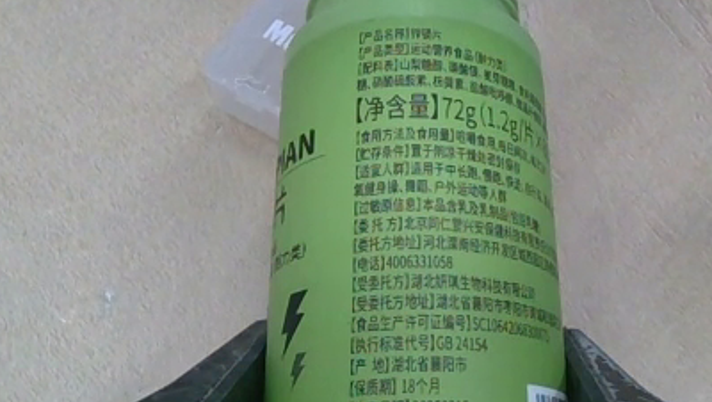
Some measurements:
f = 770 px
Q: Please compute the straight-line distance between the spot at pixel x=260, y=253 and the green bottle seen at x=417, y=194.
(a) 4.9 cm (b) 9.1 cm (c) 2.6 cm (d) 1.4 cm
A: b
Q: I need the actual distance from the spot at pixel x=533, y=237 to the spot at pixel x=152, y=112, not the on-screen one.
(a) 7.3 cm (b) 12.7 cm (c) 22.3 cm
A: b
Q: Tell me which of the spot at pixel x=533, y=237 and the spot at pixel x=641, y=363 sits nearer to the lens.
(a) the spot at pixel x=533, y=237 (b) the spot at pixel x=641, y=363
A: a
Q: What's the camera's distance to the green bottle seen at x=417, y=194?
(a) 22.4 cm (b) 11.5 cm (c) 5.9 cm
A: b
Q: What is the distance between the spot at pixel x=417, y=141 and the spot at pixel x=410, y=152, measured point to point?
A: 0.2 cm
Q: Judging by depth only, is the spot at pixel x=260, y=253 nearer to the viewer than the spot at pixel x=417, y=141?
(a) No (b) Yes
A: a
